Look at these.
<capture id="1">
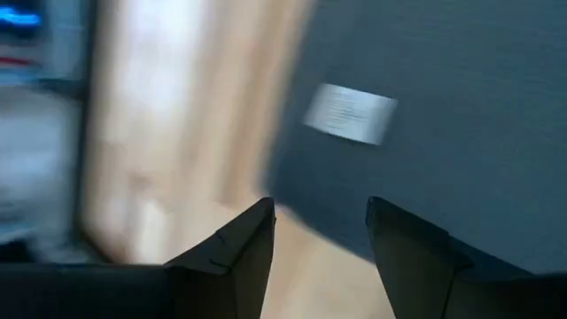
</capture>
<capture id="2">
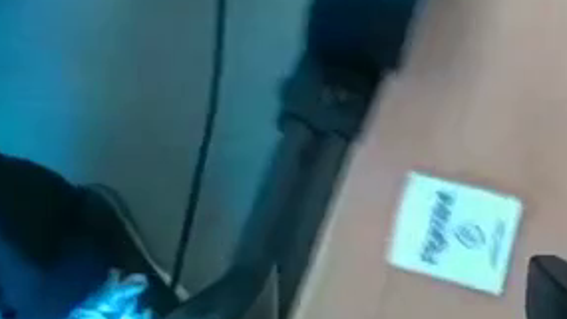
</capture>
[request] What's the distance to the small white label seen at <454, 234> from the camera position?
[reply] Roughly 17.1 centimeters.
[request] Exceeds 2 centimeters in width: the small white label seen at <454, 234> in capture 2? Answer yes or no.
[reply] Yes.
